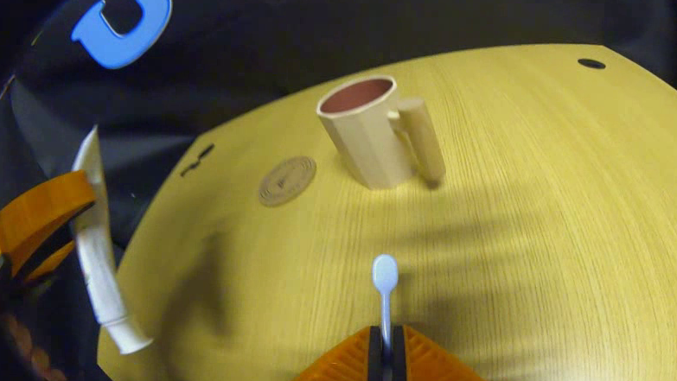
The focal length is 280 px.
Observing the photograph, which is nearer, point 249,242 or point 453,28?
point 249,242

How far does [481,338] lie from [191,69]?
719mm

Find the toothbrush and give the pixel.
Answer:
(384, 299)

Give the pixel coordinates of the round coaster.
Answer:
[287,180]

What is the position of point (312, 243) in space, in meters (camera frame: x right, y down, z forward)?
(-0.027, 0.058, 0.269)

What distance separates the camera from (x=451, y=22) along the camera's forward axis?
402 mm

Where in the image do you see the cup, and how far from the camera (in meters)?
(367, 130), 0.228 meters

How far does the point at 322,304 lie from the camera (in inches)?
8.41

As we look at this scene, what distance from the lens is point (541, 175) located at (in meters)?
0.200

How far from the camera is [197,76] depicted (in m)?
0.539

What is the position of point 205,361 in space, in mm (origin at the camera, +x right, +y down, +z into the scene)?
(-155, 199, 218)

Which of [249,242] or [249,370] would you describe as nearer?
[249,370]

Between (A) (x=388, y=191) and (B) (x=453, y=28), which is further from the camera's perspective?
(B) (x=453, y=28)

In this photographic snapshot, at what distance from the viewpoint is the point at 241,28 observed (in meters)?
0.436

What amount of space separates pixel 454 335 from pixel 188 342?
0.968 feet

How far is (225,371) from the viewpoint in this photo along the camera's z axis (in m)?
0.201

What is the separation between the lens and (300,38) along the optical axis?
1.537 feet

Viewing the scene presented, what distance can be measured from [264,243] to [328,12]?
0.453m

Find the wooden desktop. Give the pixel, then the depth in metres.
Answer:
(565, 256), 0.144 metres

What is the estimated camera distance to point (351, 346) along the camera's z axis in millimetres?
112

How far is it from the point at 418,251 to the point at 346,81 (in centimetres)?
46.8
